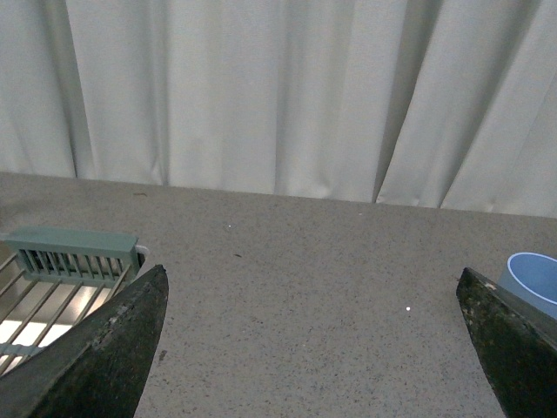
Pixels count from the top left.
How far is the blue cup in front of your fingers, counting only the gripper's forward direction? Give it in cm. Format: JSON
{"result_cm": 23.5}
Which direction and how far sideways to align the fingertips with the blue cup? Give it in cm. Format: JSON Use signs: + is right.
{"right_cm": 28.5}
